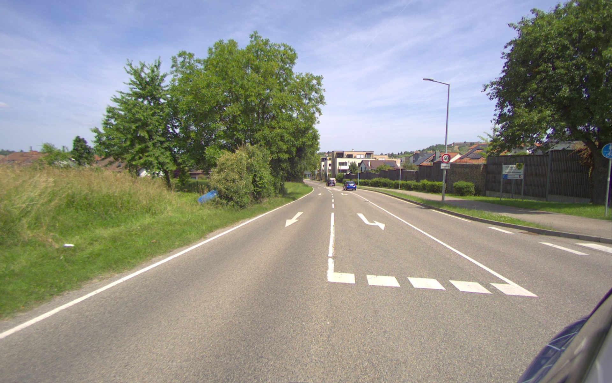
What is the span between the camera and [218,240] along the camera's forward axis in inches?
307

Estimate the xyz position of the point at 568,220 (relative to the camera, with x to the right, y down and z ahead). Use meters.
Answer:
(10.03, 1.17, 11.92)

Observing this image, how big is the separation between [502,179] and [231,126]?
74.9 feet

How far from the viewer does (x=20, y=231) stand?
5525 mm

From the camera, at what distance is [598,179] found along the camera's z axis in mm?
16230

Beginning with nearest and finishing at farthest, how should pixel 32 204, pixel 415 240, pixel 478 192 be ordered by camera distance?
pixel 32 204
pixel 415 240
pixel 478 192

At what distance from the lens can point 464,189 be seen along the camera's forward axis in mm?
28918

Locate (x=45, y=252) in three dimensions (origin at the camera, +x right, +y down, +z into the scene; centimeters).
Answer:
(-421, 102, 519)

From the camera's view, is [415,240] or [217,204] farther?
[217,204]

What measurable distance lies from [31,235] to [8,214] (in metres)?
0.75

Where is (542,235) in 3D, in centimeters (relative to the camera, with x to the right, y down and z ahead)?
(738, 139, 972)

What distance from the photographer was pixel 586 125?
16.0 metres

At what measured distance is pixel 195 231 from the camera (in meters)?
8.23

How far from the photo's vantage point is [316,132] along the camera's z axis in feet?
75.7

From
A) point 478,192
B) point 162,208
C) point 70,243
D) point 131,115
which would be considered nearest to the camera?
point 70,243

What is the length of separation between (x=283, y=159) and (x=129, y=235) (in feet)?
57.7

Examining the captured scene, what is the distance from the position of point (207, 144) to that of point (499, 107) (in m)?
18.0

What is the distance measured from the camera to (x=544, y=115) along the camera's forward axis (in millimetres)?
13674

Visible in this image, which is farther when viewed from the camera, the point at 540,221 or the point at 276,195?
the point at 276,195

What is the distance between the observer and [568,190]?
2146 centimetres

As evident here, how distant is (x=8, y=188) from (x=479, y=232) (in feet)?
39.7

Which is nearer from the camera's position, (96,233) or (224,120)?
(96,233)

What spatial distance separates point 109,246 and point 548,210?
17.9 m
